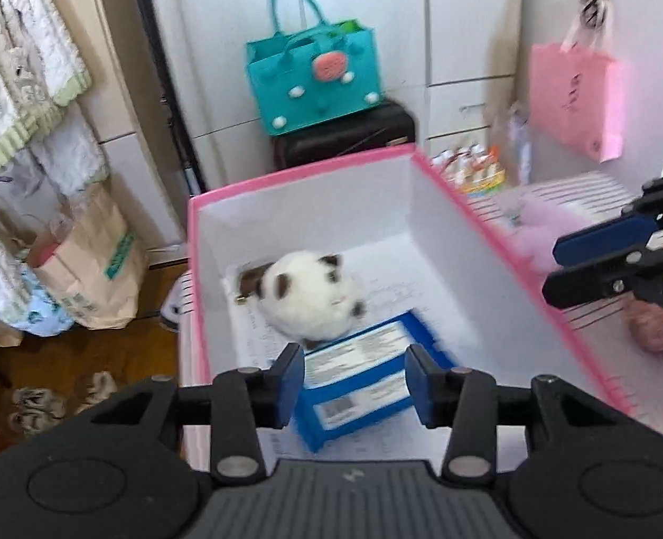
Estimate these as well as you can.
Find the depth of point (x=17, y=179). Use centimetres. Looks like 91.6 centimetres.
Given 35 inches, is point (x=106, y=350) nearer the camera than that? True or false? false
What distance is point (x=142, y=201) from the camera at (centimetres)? The depth is 116.6 centimetres.
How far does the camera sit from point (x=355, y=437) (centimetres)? Approximately 26.3 centimetres.
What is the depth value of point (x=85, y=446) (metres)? About 0.058 metres.
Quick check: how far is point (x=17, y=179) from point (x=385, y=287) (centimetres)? approx 121.1 centimetres
